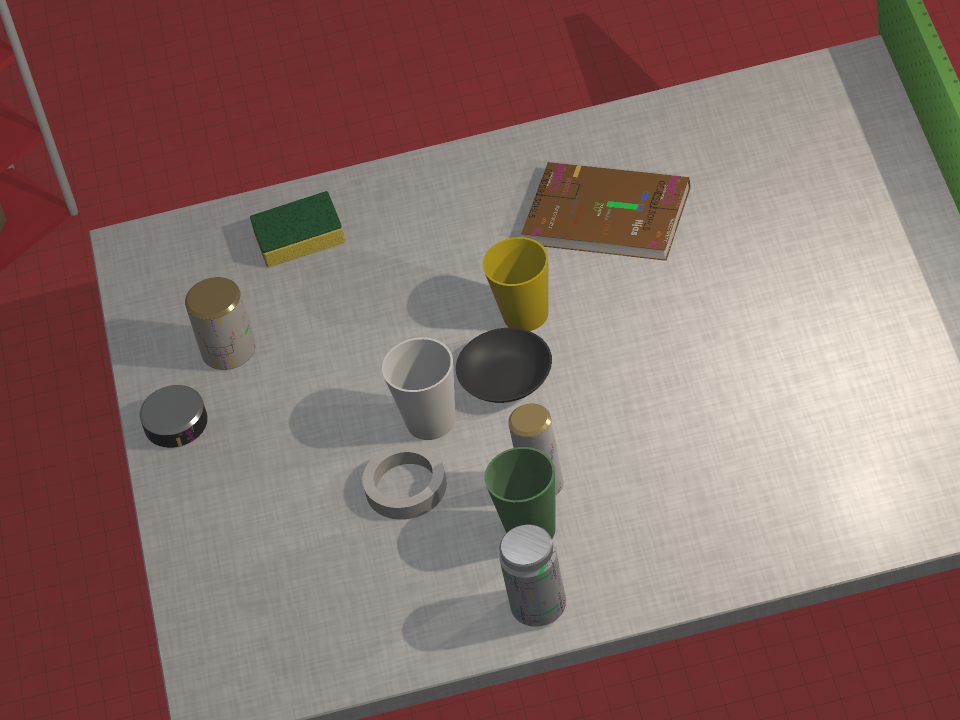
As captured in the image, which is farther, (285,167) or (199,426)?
(285,167)

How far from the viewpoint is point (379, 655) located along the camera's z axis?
3.797 m

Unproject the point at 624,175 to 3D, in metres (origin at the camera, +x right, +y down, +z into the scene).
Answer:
(0.197, -0.251, 4.246)

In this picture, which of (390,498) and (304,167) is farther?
(304,167)

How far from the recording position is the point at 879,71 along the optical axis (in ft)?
14.231

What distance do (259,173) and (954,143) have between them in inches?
63.67

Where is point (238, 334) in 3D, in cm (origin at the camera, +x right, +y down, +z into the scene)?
(-31.8, -3.4, 410.2)

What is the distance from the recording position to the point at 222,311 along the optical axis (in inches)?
159.95

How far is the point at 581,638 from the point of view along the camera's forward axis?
377.1 centimetres

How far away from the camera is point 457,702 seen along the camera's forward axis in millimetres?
4545

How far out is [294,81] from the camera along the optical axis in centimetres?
547.0

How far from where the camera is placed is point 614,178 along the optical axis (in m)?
4.245

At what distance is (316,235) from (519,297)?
1.132 ft

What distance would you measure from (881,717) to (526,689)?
51.7 cm

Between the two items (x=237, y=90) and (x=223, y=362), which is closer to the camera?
(x=223, y=362)

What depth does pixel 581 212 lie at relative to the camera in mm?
4211

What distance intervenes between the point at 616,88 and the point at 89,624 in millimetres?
1343
